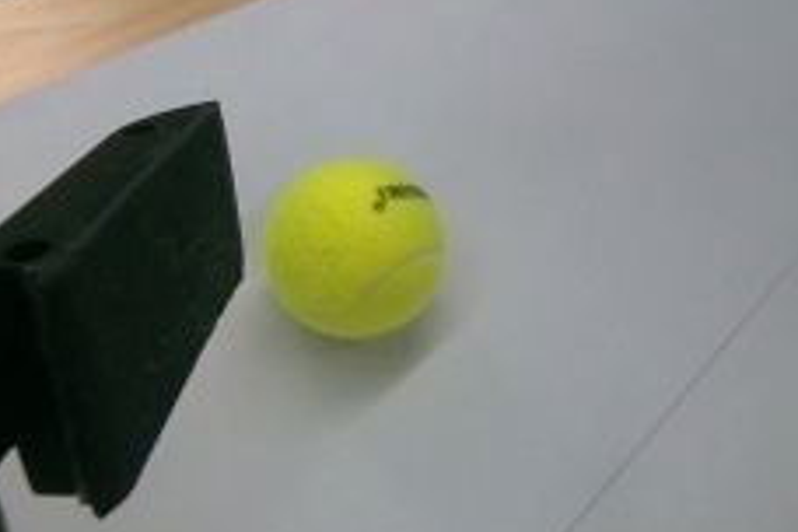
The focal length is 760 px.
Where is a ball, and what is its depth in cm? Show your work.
Location: (351, 250)
Edges: (264, 248), (442, 248)
Size in the image = 442 - 264 = 178 px
Actual size ≈ 6.2 cm
Depth = focal length × actual size / size in the image = 760 × 6.2 / 178 = 26.5 cm
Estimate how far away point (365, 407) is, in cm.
27.5
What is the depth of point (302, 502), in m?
0.250
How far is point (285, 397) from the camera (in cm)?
27.2
